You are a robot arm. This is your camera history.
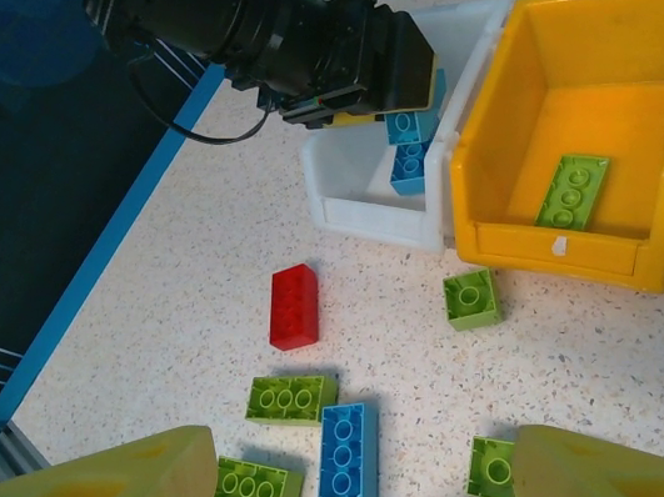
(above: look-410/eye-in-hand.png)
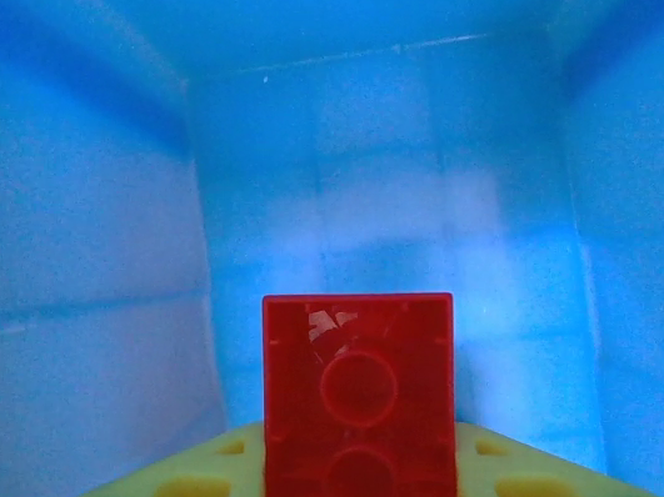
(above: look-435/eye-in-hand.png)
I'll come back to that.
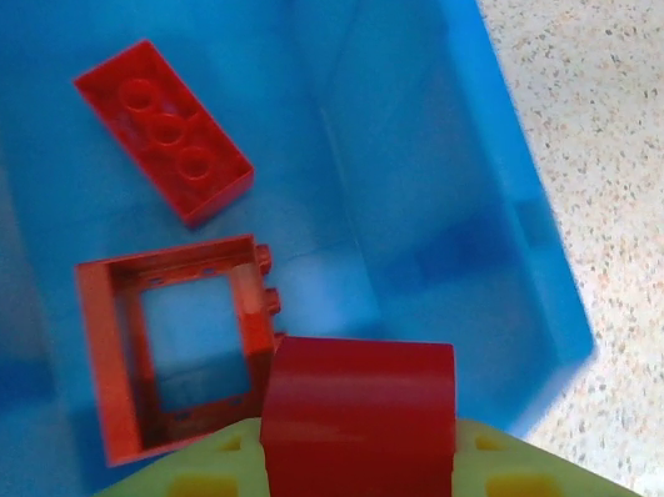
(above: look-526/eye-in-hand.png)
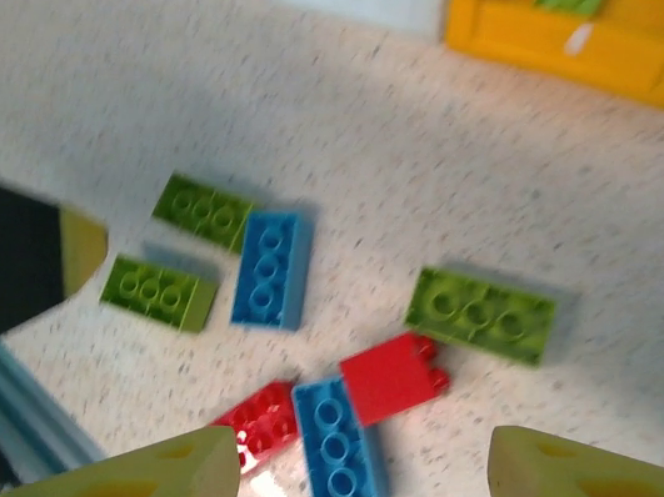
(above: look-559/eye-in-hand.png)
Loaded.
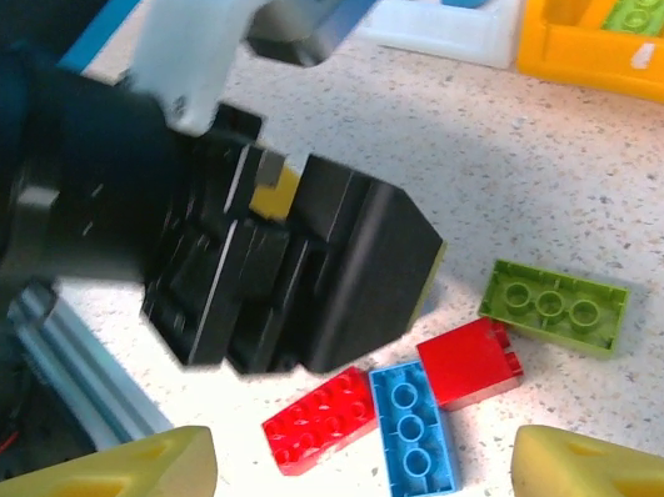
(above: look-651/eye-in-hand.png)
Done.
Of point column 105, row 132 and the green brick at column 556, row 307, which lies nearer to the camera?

point column 105, row 132

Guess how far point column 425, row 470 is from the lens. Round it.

roughly 23 cm

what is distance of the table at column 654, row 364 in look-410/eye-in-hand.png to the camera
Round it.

roughly 25 cm

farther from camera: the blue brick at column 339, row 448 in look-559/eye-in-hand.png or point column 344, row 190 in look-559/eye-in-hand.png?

point column 344, row 190 in look-559/eye-in-hand.png

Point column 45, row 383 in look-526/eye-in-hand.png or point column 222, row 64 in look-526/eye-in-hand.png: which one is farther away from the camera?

point column 222, row 64 in look-526/eye-in-hand.png

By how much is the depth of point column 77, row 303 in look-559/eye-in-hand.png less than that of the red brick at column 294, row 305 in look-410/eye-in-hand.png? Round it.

5 cm

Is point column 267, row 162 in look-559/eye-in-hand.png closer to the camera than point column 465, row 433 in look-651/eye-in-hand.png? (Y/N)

N

